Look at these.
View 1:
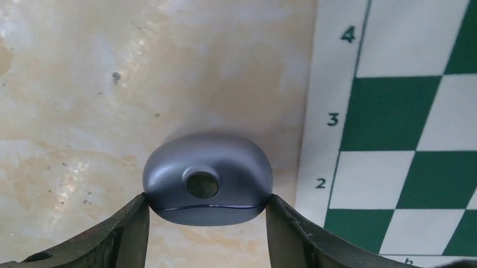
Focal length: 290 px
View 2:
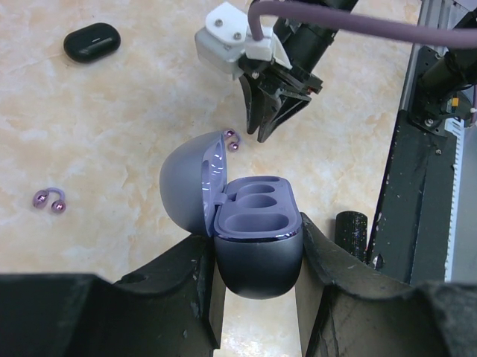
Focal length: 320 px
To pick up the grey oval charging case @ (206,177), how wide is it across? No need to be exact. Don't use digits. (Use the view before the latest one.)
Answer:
Sixty millimetres.
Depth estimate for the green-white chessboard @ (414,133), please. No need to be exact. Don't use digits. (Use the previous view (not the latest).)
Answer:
One hundred thirty-seven millimetres.
